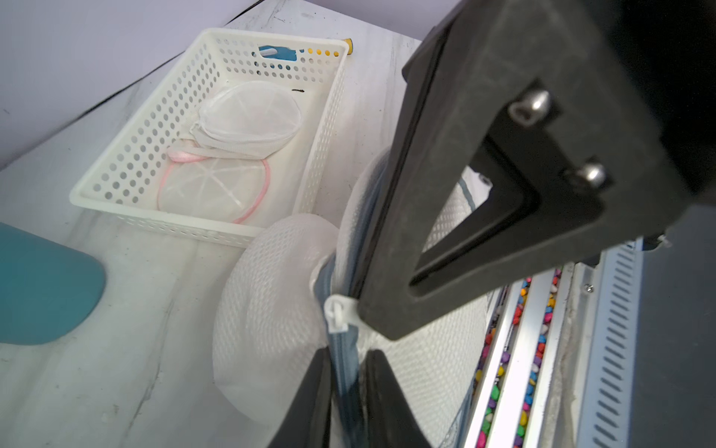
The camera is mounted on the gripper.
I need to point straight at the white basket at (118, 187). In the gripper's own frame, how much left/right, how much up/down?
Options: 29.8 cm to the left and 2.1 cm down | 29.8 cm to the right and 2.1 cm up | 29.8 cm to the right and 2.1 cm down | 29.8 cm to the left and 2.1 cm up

29.8 cm to the left and 2.1 cm down

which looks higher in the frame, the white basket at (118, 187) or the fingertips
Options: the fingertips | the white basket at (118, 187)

the white basket at (118, 187)

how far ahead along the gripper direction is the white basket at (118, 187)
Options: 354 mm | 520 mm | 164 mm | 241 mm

241 mm

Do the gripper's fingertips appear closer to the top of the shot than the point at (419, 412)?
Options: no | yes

yes

